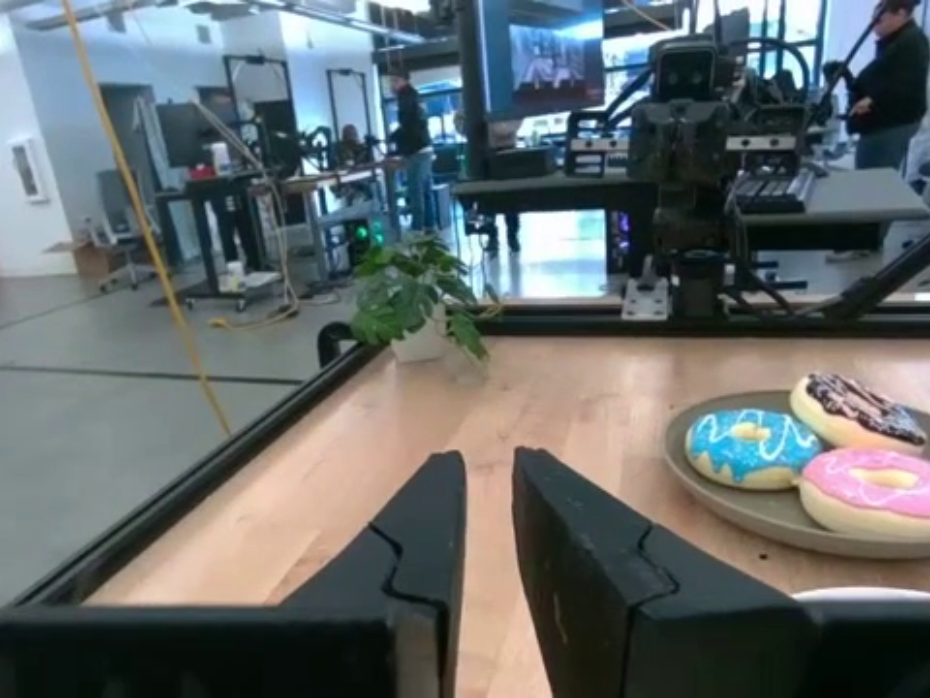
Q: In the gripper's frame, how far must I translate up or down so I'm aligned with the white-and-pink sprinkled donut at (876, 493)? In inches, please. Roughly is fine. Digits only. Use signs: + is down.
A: 5
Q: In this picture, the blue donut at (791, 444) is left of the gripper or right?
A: right
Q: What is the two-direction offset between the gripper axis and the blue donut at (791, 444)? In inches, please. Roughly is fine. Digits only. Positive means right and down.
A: (9, 5)
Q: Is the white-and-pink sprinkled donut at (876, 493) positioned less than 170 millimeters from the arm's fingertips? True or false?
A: false
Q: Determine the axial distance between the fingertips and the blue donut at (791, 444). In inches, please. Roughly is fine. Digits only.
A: 10
